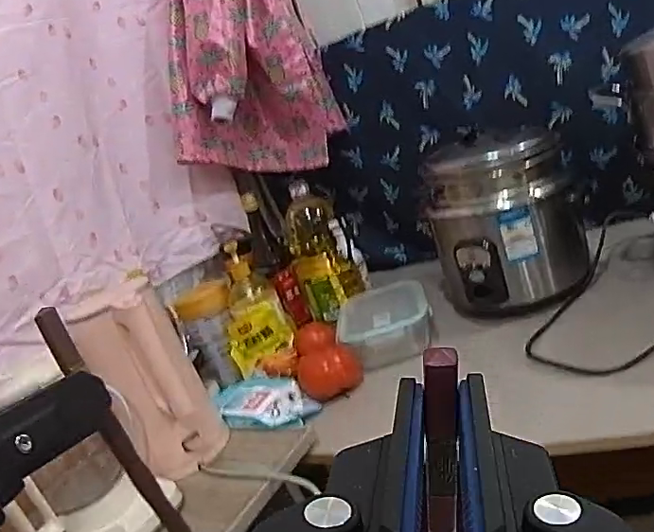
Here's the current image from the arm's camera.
**Give the depth of the spot at pixel 77,505 relative to the camera.**
604 mm

**Give the depth of the spot at pixel 352,62 relative to the camera.**
1137 mm

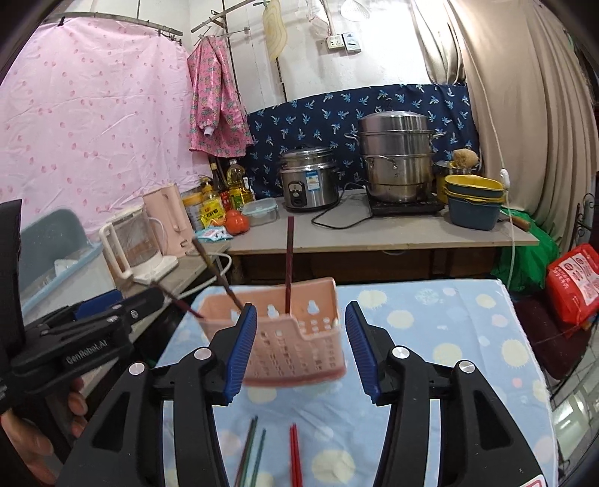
**Give the depth of the spot at pixel 265,375 relative to the camera.**
310 mm

**Give the depth of the spot at pixel 323,412 relative to the camera.**
263 mm

